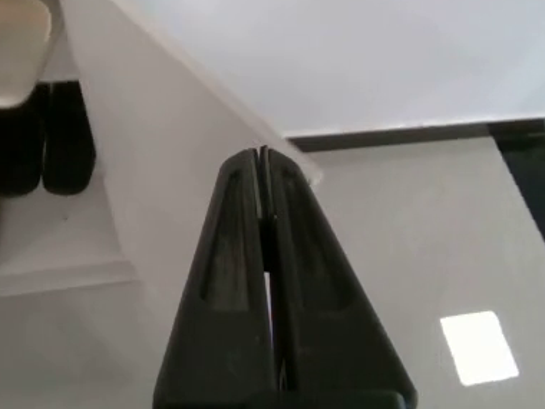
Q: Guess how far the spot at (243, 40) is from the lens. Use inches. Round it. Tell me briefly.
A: The distance from the camera to the spot at (243, 40) is 35 in.
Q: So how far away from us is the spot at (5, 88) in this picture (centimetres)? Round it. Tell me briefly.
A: In this image, the depth of the spot at (5, 88) is roughly 53 cm.
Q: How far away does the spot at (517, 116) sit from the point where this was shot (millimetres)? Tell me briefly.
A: The distance between the lens and the spot at (517, 116) is 1410 mm.
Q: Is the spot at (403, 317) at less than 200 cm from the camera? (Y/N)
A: Y
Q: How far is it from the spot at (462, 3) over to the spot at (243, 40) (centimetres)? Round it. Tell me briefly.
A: The 3D distance between the spot at (462, 3) and the spot at (243, 40) comes to 43 cm.
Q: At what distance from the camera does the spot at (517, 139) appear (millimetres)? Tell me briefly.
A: Looking through the camera, the spot at (517, 139) is about 1444 mm away.
